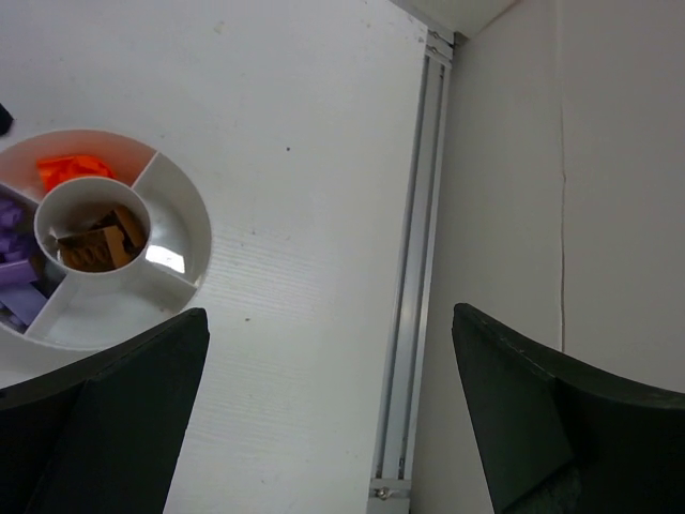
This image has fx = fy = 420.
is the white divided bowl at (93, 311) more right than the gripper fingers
No.
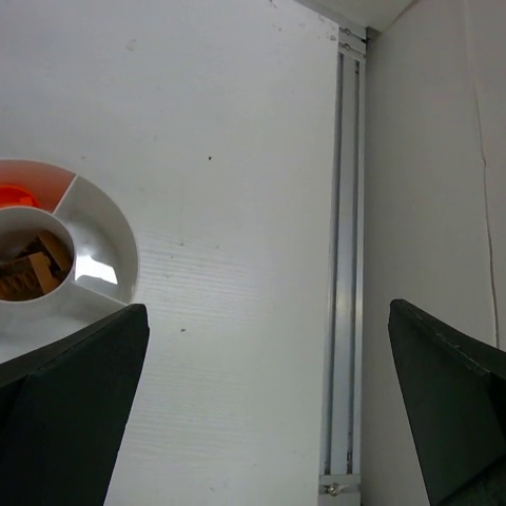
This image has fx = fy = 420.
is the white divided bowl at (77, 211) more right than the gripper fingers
No.
